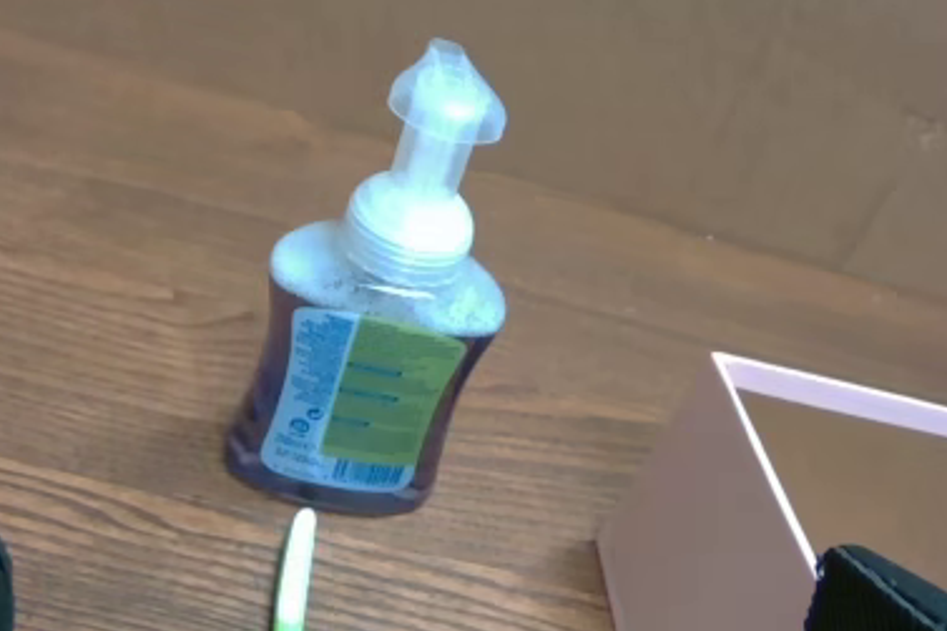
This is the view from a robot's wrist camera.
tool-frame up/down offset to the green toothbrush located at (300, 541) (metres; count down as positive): 0.133
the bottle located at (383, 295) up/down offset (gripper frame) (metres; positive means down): 0.044
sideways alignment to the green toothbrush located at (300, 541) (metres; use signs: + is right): -0.041
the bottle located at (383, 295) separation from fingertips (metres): 0.164
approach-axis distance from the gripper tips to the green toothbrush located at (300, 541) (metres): 0.145
